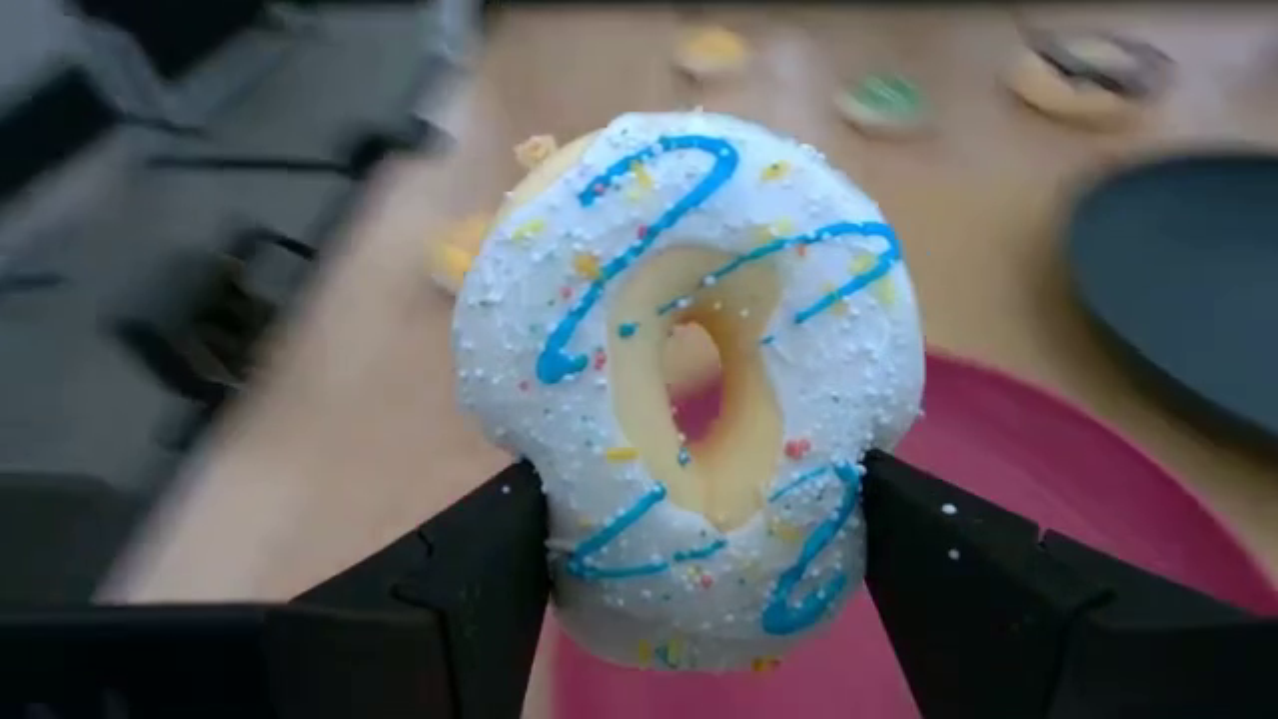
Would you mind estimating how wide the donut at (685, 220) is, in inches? about 2.3 in
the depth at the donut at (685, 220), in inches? about 3.4 in
